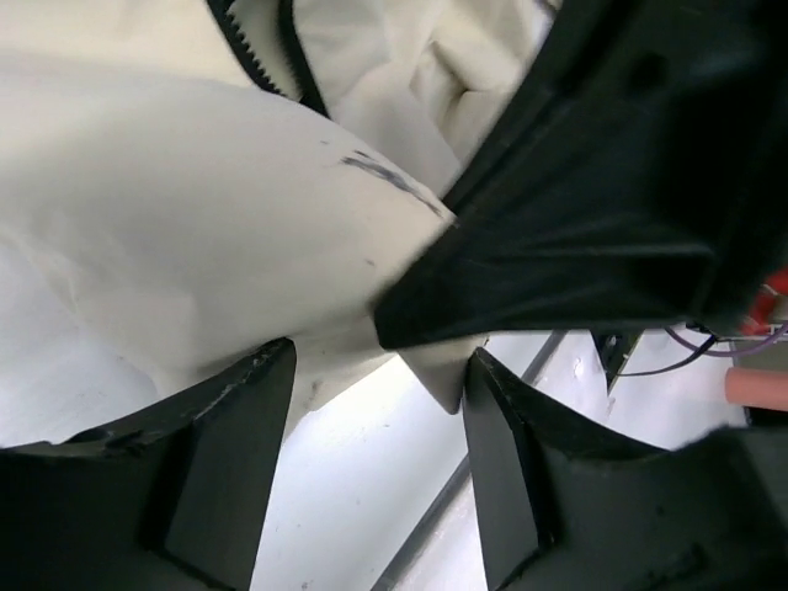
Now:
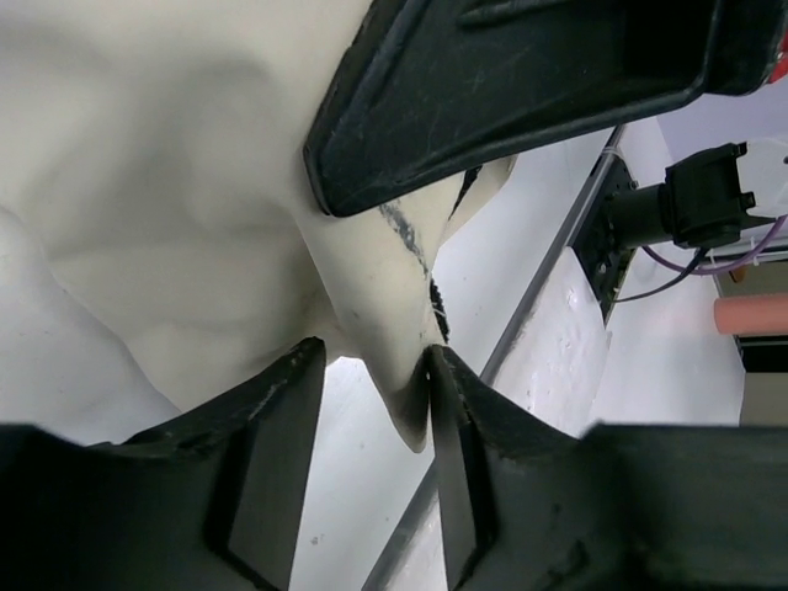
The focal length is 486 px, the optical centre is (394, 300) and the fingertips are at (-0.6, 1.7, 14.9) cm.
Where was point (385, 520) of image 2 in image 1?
[371, 571]
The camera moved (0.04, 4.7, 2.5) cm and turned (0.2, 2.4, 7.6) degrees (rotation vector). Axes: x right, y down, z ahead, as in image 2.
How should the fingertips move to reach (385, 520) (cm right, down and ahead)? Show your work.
Same point in image 1: (371, 571)
Lens distortion: small
Without the rotation = (371, 571) rotated by (-0.2, -2.4, -7.6) degrees = (387, 576)
Parallax in y = 576 - 520 = 56 px
Pixels from centre = 576 - 300 = 276 px
Depth = (focal length * move down - pixels from centre * move ahead) / parallax = (486 * 4.7 - 276 * 2.5) / 56 = (2284.2 - 690) / 56 = 1594.2 / 56 = 28.5 cm
Right of the camera = (x - centre x) * depth / focal length = (385 - 394) * 28.5 / 486 = -0.5 cm
Down from the camera = (y - centre y) * depth / focal length = (520 - 300) * 28.5 / 486 = 12.9 cm
From the fingertips = (right, down, depth) - fingertips = (-0.5, 12.9, 28.5) - (-0.6, 1.7, 14.9) = (0.1, 11.2, 13.6) cm
If I closed now, would that point be between the fingertips? no
